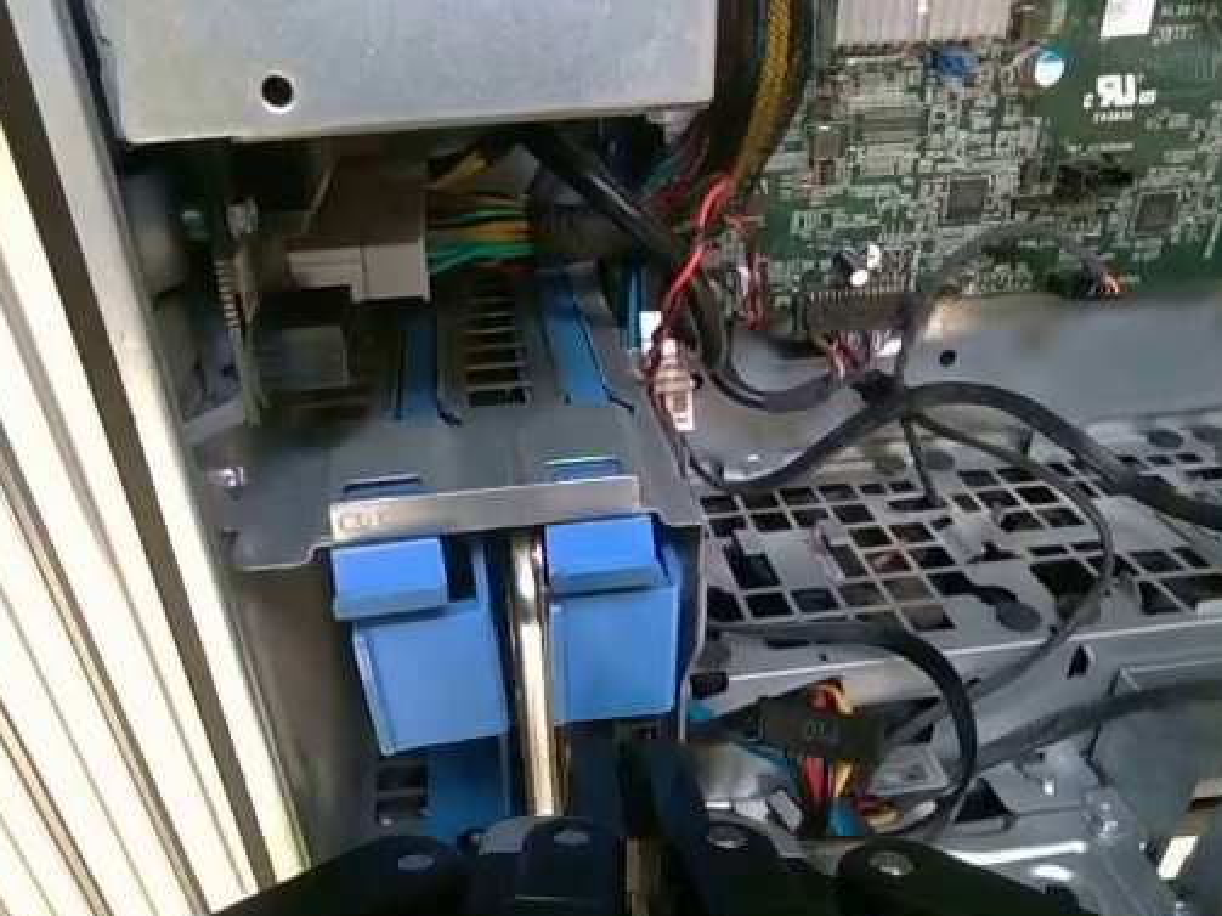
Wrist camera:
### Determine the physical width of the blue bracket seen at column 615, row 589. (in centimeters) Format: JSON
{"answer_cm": 2.0}

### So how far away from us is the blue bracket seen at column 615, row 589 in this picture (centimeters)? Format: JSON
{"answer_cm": 14.8}

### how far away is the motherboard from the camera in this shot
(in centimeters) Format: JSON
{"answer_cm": 25.0}

